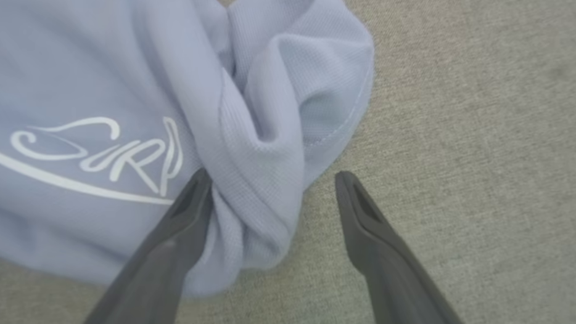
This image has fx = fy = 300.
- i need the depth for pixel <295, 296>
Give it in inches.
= 4.8
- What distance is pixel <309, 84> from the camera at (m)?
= 0.103
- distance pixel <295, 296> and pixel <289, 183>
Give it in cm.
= 5.2
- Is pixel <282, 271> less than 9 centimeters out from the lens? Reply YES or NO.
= NO
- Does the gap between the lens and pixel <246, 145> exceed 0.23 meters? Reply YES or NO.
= NO
